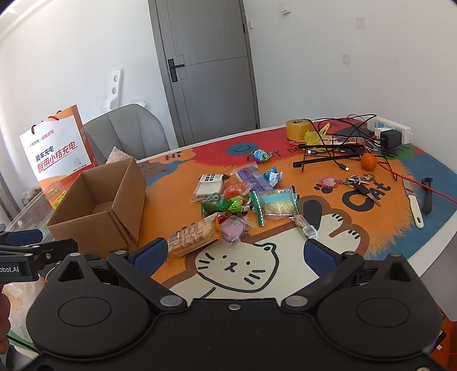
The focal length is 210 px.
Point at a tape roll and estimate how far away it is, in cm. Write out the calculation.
Position in the image: (298, 130)
Edge pixels: (285, 131), (309, 130)
Span in the image = √((309 - 285)² + (131 - 130)²) = 24 px
Physical span ≈ 7.1 cm
Distance from the camera = focal length × physical span / span in the image = 210 × 7.1 / 24 = 62.1 cm
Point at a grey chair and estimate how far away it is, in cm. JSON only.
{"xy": [128, 134], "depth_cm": 101.0}
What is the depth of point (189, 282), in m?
0.277
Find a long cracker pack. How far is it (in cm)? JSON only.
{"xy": [194, 235], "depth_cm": 30.4}
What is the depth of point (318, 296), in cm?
5.7
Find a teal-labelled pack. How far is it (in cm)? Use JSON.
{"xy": [278, 203], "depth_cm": 34.6}
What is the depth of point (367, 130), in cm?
63.9
